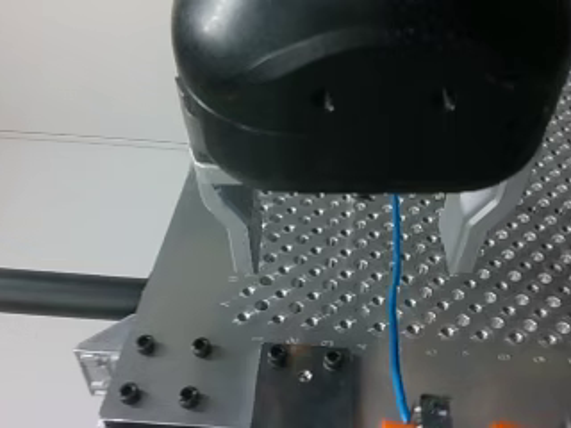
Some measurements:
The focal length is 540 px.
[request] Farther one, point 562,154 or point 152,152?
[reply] point 152,152
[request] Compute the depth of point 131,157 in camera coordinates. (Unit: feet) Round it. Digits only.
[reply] 5
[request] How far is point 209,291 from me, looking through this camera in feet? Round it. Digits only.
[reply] 1
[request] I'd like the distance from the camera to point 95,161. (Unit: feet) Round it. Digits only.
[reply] 5
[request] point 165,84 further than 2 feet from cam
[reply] yes
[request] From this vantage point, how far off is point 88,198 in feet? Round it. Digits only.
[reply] 5
